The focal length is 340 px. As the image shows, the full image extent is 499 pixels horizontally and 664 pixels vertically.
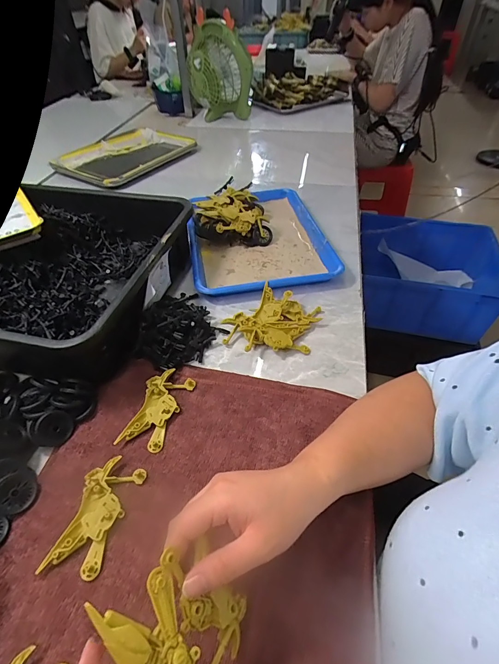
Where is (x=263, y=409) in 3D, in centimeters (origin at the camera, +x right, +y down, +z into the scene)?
(1.7, 9.4, 41.2)

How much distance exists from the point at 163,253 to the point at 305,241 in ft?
0.979

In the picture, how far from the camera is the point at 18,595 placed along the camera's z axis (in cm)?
28.9

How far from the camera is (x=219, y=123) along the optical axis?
49.28 inches

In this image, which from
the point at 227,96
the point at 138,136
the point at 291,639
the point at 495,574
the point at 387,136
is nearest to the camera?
the point at 495,574

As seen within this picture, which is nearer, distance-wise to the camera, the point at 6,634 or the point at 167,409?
the point at 6,634

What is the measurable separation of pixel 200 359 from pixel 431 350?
105.9 centimetres

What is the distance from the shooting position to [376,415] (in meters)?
0.335

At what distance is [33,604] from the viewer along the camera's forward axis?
0.932ft

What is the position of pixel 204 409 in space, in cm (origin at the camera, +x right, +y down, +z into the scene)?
(-5.4, 9.3, 41.3)

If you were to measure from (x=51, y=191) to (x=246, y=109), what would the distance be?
2.874 feet

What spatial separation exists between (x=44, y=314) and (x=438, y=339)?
4.016ft

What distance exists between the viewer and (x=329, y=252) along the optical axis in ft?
2.009

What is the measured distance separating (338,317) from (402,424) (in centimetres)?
22.4

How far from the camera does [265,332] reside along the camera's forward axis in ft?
1.565

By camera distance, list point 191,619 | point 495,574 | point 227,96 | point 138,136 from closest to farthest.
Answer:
1. point 495,574
2. point 191,619
3. point 138,136
4. point 227,96

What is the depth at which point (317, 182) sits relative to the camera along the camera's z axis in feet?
2.892

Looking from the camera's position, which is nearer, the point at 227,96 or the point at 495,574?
the point at 495,574

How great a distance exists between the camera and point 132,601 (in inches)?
11.21

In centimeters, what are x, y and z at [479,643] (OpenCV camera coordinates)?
(12.8, 17.4, 19.1)

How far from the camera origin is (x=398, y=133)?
1.590 metres

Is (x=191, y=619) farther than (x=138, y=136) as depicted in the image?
No

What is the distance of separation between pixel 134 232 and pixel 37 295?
0.704ft
